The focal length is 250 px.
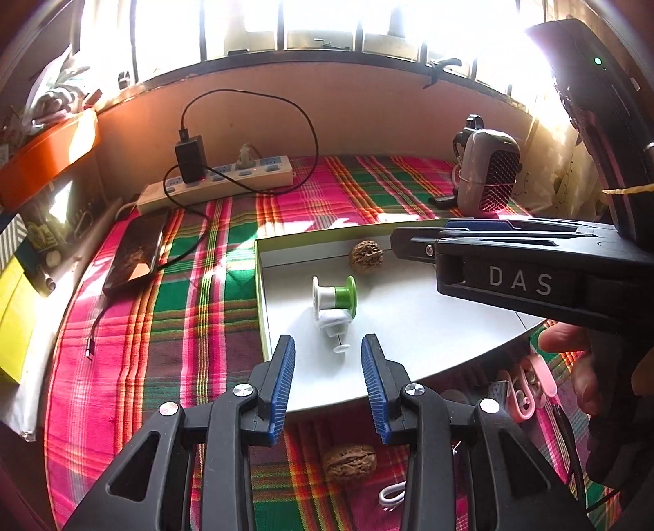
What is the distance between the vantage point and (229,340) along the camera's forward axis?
0.600ft

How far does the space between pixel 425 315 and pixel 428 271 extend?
0.177 ft

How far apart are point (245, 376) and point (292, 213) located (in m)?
0.21

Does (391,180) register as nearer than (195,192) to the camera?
No

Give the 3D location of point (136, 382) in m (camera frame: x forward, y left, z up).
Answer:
(0.148, 0.154, -0.085)

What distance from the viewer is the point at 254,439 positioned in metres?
0.07

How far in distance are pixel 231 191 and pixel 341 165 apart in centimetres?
20.4

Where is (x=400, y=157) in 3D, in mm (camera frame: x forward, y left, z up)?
(472, -154, 251)

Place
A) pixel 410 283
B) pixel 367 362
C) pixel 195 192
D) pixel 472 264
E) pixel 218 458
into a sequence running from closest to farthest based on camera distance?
pixel 218 458
pixel 472 264
pixel 367 362
pixel 410 283
pixel 195 192

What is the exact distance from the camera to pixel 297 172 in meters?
0.40

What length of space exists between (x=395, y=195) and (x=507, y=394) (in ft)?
1.00

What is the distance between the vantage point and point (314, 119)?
15.74 inches

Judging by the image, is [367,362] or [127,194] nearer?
[367,362]

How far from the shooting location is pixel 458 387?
0.16m

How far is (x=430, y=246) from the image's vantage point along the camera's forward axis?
0.11 meters

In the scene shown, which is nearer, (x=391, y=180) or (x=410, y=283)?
(x=410, y=283)

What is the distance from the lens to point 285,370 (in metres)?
0.09

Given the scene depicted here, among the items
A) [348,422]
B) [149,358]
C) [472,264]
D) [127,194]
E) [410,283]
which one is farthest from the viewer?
[127,194]

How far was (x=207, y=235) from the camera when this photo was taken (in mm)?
273

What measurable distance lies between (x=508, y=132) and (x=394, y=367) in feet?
2.36

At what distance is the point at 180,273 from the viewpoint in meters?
0.23

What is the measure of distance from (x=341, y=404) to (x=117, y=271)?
0.888 feet

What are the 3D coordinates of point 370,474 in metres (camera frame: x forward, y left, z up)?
(0.105, -0.023, -0.107)
